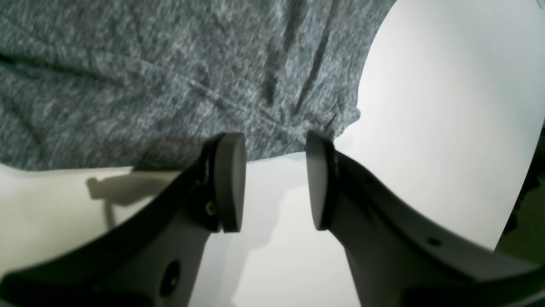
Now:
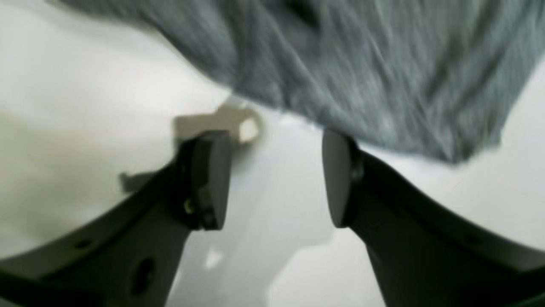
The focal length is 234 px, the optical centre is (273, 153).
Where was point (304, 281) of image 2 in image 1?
[242, 294]
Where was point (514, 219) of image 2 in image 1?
[421, 158]
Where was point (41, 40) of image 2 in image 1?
out of view
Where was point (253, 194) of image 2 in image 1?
hidden
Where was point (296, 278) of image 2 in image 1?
[232, 295]
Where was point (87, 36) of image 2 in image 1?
out of view
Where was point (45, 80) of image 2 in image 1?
out of view
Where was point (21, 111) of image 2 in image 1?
out of view
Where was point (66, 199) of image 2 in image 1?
out of view
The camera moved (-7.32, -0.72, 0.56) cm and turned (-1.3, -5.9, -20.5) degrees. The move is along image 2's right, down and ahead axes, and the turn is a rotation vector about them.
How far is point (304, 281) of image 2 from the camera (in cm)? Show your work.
In image 1: (242, 294)
Lens distortion: small
Corrected for the turn = (242, 294) rotated by (1.3, 5.9, 20.5) degrees = (221, 270)
Shift in x = 221 - 304 = -83 px
Pixels from centre = 221 - 273 = -52 px
Depth = (focal length · move right - pixels from centre · move ahead) / shift = (234 · (-7.32) - (-52) · 0.56) / (-83) = (-1712.88 - (-29.12)) / (-83) = -1683.76 / (-83) = 20.3 cm
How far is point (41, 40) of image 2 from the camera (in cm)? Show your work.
In image 1: out of view, so can't triangulate
Depth ≈ 10.1 cm
